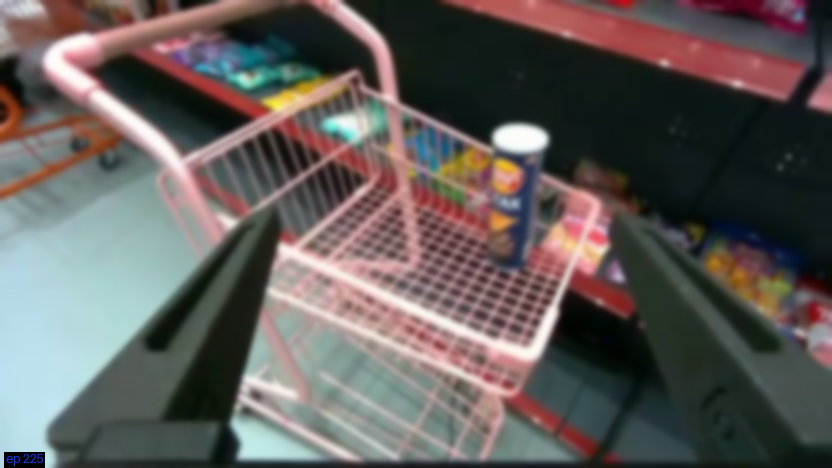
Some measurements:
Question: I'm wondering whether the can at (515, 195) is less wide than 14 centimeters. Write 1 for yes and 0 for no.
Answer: 1

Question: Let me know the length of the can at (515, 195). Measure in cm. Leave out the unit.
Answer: 21.2

